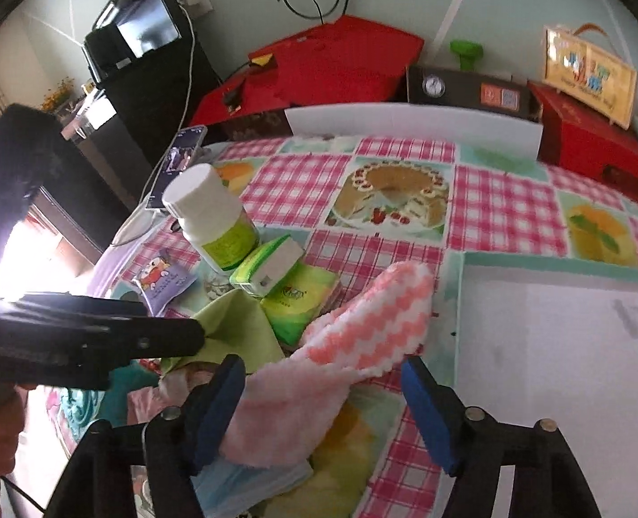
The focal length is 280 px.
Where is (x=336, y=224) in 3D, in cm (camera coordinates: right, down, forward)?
(1.7, -3.3, 25.9)

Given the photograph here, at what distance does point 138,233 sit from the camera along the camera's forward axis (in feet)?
1.209

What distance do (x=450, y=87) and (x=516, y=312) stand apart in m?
0.299

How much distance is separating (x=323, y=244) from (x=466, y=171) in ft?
0.579

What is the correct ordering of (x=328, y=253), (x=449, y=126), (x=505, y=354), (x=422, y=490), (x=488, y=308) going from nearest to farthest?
(x=422, y=490) → (x=505, y=354) → (x=488, y=308) → (x=328, y=253) → (x=449, y=126)

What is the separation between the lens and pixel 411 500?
4.20 inches

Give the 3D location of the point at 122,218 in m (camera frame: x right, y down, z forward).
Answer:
(-0.531, -0.123, 0.601)

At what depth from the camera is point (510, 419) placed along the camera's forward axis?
11.6 cm

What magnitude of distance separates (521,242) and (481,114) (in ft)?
0.665

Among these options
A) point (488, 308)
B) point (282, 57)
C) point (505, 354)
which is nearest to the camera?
point (505, 354)

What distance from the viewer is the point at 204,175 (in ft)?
0.630

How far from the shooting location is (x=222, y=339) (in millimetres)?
158

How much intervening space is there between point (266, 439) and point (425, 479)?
0.099 m

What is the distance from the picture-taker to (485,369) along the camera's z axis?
0.142m

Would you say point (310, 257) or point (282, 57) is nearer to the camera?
point (310, 257)

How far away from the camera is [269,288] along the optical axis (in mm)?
188

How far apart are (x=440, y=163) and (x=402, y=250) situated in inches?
5.21

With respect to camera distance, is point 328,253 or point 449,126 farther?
point 449,126

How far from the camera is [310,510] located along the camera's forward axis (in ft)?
0.383

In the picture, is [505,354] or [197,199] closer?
[505,354]

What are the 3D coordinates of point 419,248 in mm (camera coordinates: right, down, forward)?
(83, -10, 217)

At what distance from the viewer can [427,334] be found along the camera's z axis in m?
0.172

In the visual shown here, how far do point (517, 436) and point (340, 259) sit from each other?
193mm
